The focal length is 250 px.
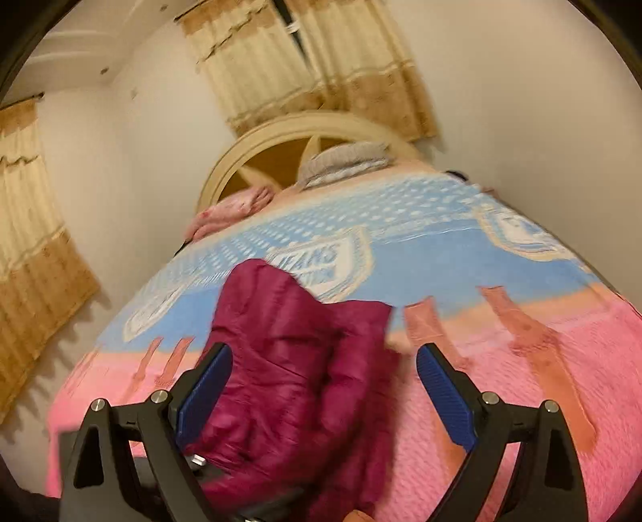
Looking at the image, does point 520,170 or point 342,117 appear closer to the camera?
point 520,170

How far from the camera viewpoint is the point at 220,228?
135.2 centimetres

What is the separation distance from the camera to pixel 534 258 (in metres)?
0.324

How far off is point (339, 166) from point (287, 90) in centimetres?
75.2

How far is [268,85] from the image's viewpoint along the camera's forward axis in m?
1.369

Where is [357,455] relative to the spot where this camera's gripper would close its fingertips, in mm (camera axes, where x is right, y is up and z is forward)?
(27, -118, 39)

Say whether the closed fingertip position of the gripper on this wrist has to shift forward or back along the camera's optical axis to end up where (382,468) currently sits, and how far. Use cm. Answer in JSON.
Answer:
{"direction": "forward", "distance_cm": 3.6}

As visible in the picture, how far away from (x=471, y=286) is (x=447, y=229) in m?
0.217

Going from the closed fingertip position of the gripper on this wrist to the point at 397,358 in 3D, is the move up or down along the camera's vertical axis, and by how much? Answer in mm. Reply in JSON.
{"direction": "down", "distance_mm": 64}

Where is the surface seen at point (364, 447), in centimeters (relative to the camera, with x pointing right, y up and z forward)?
(3.6, -15.3, 17.8)

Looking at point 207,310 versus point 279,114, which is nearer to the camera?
point 207,310

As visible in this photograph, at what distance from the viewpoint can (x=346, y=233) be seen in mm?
657

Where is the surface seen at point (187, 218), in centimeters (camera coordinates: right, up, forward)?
(-125.3, 52.0, 196.2)

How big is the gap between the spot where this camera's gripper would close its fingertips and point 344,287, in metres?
0.325

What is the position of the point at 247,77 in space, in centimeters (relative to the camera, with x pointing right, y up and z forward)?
(-58.0, 148.0, 132.9)

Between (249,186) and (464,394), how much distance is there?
194.2 cm

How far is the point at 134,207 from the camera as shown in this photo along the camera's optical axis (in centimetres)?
175.8

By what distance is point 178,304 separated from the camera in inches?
25.75

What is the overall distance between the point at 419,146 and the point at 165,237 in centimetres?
242.8

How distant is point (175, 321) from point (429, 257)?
626 mm

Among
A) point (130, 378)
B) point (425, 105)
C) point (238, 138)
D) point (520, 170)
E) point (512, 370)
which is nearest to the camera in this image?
point (512, 370)

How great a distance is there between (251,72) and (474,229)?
6.076 ft

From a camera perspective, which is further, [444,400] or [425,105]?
[425,105]

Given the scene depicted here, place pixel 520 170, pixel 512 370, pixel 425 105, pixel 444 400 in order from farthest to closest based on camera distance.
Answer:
1. pixel 425 105
2. pixel 520 170
3. pixel 512 370
4. pixel 444 400

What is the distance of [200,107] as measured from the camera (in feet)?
4.792

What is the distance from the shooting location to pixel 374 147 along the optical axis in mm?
1385

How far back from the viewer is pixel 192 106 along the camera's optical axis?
1450mm
